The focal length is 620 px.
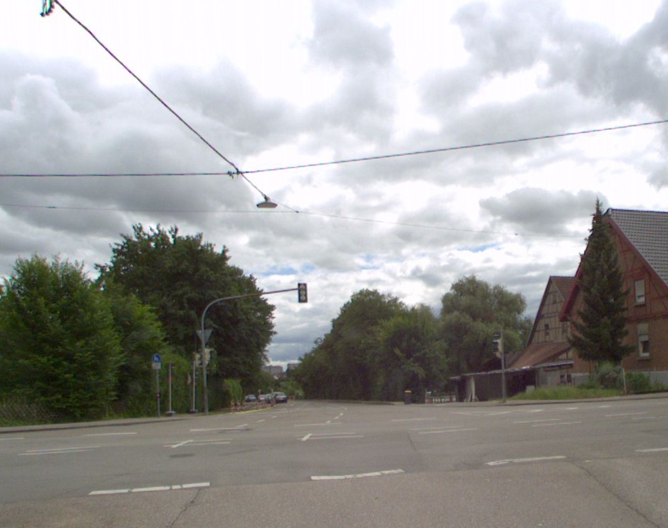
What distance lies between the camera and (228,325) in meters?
51.5

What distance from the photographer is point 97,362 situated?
28.6m

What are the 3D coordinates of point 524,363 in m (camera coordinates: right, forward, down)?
(17.27, 53.81, 8.75)

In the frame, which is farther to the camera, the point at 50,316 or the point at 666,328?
the point at 666,328

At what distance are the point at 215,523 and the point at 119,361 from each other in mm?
29164

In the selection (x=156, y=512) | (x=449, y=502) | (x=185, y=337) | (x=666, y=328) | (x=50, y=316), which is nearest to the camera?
(x=449, y=502)

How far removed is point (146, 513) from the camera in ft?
23.7

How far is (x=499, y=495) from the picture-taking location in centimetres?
695

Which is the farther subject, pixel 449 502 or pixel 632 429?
pixel 632 429

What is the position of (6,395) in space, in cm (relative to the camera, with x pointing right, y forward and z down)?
(-1329, 2715, 548)

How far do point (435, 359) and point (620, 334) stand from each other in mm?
18441

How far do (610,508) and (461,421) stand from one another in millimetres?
11383

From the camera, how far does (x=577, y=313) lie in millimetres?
32734

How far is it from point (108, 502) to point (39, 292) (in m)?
22.7

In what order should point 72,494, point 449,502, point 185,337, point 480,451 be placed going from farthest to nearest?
point 185,337 > point 480,451 > point 72,494 > point 449,502

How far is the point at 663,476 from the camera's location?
7.64 m

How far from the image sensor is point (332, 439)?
1423cm

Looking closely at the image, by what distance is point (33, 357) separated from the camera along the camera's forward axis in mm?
26937

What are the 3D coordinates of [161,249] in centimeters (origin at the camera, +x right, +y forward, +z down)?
(-1301, 5134, -76)

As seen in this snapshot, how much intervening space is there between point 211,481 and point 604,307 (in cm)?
2779

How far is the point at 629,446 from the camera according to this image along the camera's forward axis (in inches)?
421

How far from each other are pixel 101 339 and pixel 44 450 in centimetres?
1472

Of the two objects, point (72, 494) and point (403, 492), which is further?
point (72, 494)
